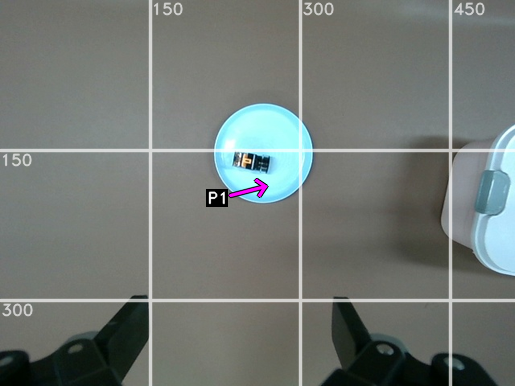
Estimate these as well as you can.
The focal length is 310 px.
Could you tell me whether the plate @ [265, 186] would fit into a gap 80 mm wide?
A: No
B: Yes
A
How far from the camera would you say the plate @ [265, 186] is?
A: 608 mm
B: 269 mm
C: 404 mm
A
